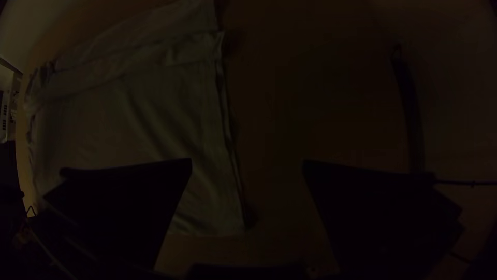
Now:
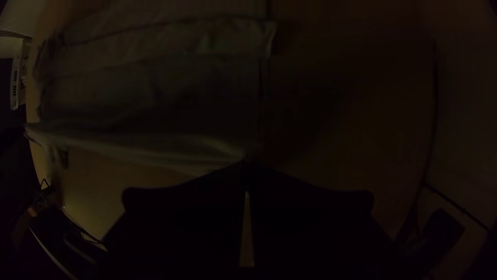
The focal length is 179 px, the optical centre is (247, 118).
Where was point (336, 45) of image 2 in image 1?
[279, 40]
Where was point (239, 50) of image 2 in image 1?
[197, 56]
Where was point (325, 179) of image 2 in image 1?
[296, 162]
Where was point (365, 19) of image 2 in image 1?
[304, 17]
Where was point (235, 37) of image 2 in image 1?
[193, 47]
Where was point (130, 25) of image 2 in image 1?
[112, 50]
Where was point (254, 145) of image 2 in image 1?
[217, 135]
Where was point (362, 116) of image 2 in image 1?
[318, 94]
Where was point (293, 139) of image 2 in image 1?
[253, 124]
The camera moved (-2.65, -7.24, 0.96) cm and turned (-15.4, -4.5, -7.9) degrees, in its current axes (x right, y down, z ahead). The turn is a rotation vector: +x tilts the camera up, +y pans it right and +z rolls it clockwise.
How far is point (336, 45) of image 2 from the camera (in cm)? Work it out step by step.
Same point in image 1: (279, 40)
Lens distortion: too large to triangulate
Depth ≈ 18.5 cm
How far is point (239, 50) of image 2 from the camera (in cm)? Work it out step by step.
Same point in image 1: (197, 56)
Lens distortion: small
Corrected for the turn = (197, 56) rotated by (15.4, 4.5, 7.9) degrees = (219, -10)
Shift in y = -10 - 50 = -60 px
Pixels from centre = -10 - 118 = -128 px
Depth = (focal length × move down - pixels from centre × move ahead) / shift = (179 × (-7.24) - (-128) × 0.96) / (-60) = (-1295.96 - (-122.88)) / (-60) = -1173.08 / (-60) = 19.6 cm
